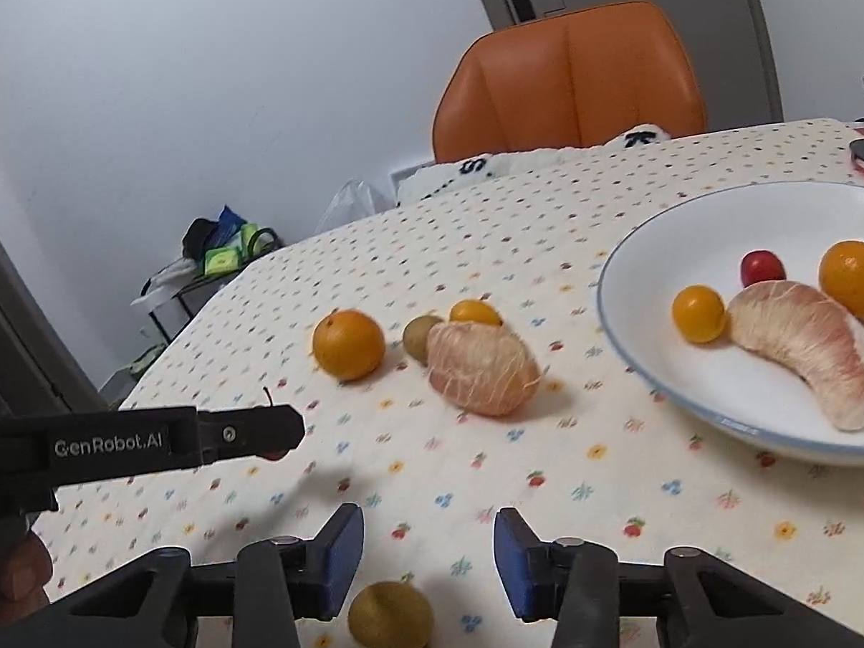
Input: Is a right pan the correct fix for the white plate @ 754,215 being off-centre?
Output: Yes
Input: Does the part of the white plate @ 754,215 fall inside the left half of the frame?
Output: No
